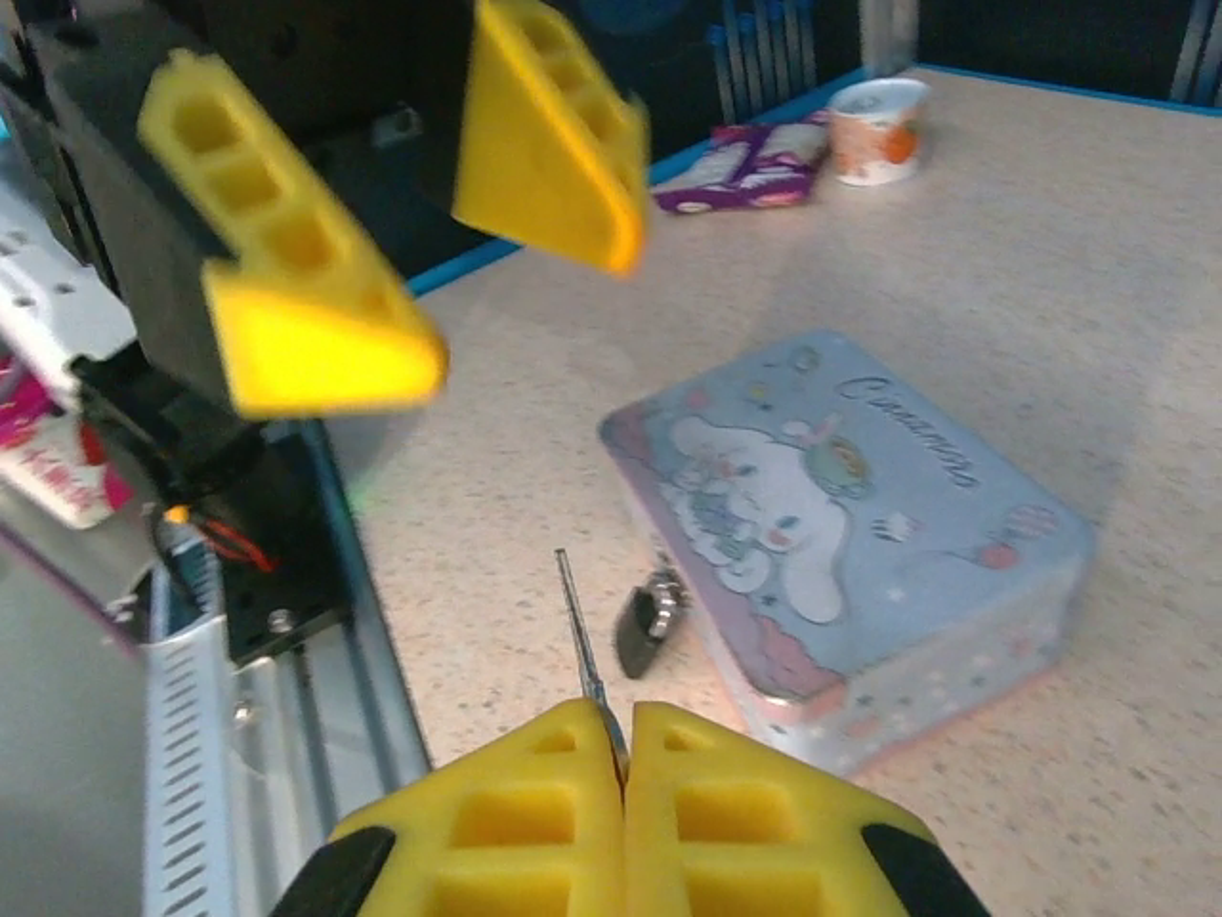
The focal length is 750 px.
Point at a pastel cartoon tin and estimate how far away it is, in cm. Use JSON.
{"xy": [860, 518], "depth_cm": 27.7}
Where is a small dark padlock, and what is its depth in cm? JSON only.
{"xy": [653, 619], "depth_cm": 32.5}
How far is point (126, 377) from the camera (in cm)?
35.8
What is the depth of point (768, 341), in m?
0.503
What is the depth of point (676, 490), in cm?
31.3
